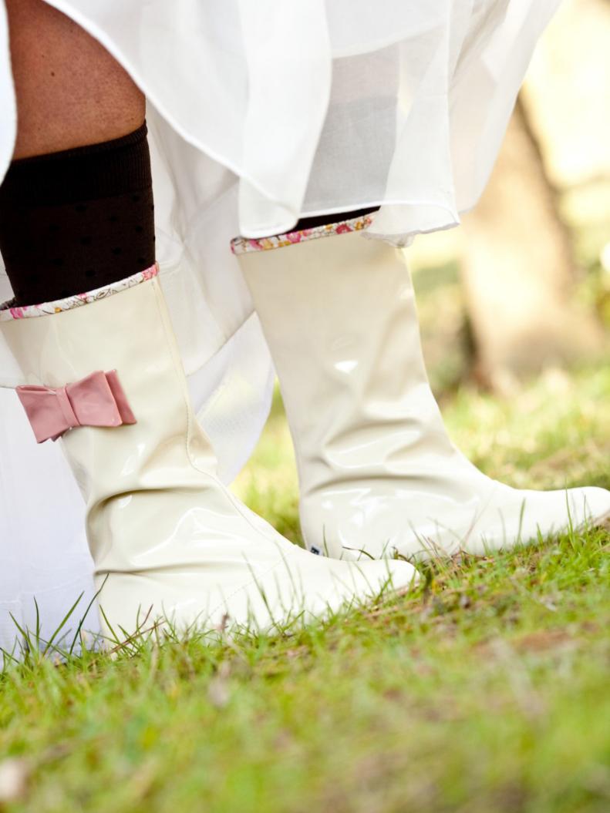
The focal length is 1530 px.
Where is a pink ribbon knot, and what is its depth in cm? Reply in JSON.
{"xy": [75, 405], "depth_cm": 134.9}
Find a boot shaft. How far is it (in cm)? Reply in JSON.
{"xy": [347, 356], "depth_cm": 148.6}
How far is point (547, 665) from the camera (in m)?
1.060
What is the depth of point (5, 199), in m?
1.303
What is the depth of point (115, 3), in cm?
120.9
